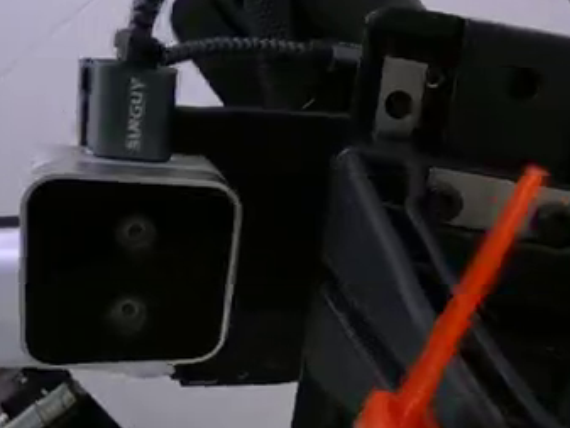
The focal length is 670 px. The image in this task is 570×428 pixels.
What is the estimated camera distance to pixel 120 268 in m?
0.137

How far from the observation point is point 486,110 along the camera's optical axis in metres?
0.134

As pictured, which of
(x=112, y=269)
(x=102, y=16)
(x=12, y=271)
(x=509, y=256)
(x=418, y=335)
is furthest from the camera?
(x=102, y=16)

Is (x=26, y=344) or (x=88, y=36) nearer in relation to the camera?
(x=26, y=344)

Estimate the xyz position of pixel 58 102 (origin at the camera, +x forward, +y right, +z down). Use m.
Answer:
(0.793, -0.260, -0.128)

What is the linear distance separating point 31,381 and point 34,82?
4.579 feet

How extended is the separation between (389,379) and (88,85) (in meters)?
0.087

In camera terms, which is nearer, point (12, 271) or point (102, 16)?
point (12, 271)

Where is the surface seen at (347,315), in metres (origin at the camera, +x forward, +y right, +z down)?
(0.121, 0.012, 0.019)

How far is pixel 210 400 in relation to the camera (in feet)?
2.809

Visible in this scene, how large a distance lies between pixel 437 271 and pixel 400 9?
0.199 ft

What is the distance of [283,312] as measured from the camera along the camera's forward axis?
162 mm

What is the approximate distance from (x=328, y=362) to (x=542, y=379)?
41 millimetres

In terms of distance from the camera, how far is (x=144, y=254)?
0.450 ft

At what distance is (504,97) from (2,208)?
78.0 cm

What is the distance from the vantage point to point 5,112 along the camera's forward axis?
2.609 feet

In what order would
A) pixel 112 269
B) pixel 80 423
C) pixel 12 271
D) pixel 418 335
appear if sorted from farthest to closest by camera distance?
pixel 80 423
pixel 12 271
pixel 112 269
pixel 418 335

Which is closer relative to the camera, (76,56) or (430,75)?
(430,75)

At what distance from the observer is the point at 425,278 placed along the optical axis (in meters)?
0.101

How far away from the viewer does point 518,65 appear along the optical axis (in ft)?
0.430

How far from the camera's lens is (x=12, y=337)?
0.863 ft

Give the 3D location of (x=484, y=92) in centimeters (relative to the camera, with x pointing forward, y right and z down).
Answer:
(13.3, 4.1, -2.5)

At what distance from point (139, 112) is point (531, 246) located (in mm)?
80
